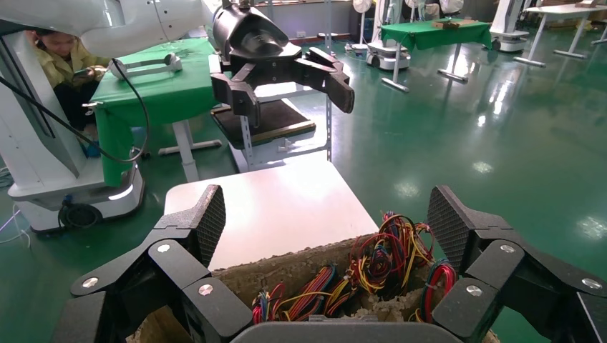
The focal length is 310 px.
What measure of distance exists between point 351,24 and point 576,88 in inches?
137.30

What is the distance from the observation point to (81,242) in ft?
5.930

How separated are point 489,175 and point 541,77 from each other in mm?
2690

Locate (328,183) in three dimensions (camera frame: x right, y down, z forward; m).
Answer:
(0.074, 0.027, 1.025)

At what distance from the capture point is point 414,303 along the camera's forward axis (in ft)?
1.321

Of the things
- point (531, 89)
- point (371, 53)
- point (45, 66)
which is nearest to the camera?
point (45, 66)

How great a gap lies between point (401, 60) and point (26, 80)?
13.464ft

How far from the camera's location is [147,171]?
241.4 centimetres

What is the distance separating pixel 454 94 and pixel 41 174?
146.93 inches

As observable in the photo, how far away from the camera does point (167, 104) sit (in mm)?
1342

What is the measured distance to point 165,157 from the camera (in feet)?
8.462

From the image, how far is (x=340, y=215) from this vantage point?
35.11 inches

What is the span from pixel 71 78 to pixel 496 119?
3.370 m

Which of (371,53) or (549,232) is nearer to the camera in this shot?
(549,232)

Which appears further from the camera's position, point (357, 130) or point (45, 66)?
point (357, 130)

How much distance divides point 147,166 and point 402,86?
2.847 m

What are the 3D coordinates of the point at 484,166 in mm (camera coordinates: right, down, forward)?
(1325, -66, 2301)

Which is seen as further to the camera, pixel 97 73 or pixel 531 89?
pixel 531 89

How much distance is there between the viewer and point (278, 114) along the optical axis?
6.928 feet

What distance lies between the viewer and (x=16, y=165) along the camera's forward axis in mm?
1667

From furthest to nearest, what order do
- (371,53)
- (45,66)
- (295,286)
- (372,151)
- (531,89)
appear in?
(371,53), (531,89), (372,151), (45,66), (295,286)

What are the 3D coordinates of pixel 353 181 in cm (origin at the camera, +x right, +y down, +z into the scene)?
(33.3, 4.3, 218.7)

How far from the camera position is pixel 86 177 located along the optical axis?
1815 millimetres
